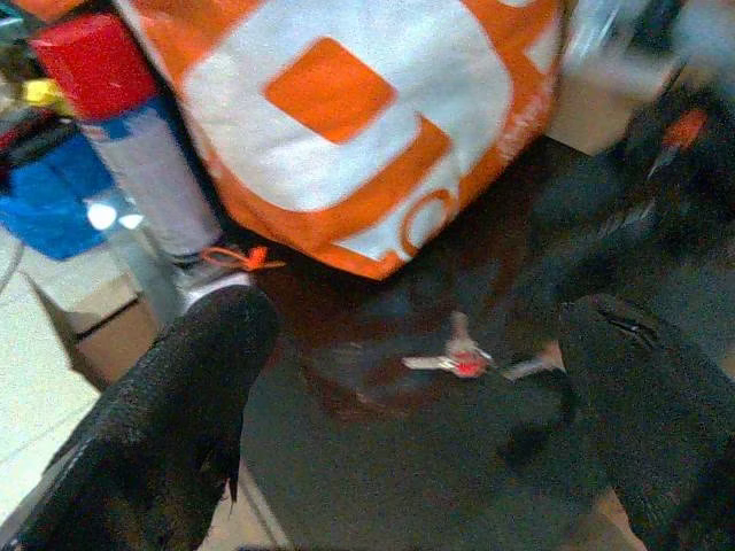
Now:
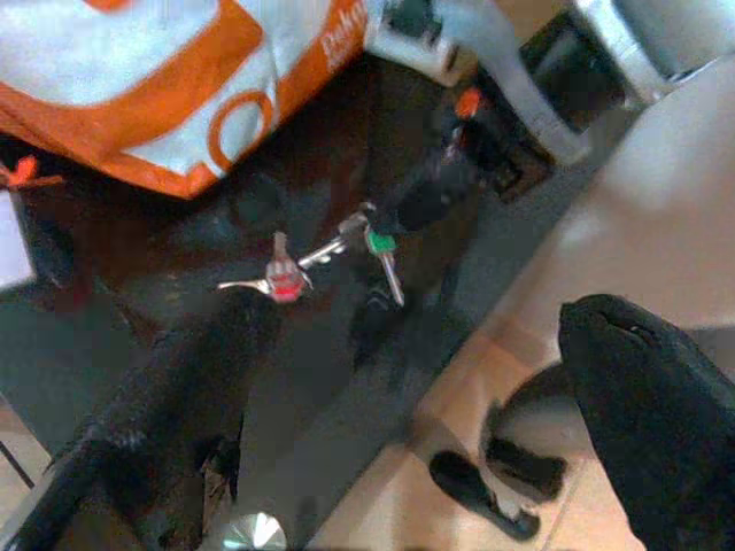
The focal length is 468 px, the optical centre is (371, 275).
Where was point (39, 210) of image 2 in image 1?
[263, 286]
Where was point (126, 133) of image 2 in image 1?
[338, 229]
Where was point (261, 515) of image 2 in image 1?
out of view
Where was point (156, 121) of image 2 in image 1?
[361, 219]
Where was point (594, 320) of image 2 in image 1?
on the gripper
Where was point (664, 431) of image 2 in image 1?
on the gripper
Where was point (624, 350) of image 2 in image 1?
on the gripper
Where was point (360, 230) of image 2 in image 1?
moved
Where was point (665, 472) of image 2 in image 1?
on the gripper
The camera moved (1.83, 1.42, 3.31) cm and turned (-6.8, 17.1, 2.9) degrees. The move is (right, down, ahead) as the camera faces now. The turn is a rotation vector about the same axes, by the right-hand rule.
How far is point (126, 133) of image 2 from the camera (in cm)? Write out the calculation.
Same point in image 1: (338, 229)
Lens distortion: small
With the camera's turn undone = (338, 229) rotated by (6.8, -17.1, -2.9) degrees = (184, 172)
Parallax in x = 184 − 126 = 58 px
Pixels from centre = 184 − 371 = -187 px
Depth = (focal length × move right − pixels from centre × move ahead) ÷ parallax = (468 × 1.83 − (-187) × 3.31) ÷ 58 = (856.44 − (-618.97)) ÷ 58 = 1475.41 ÷ 58 = 25.4 cm
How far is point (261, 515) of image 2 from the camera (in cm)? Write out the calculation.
Same point in image 1: out of view, so can't triangulate
Estimated depth ≈ 20.2 cm
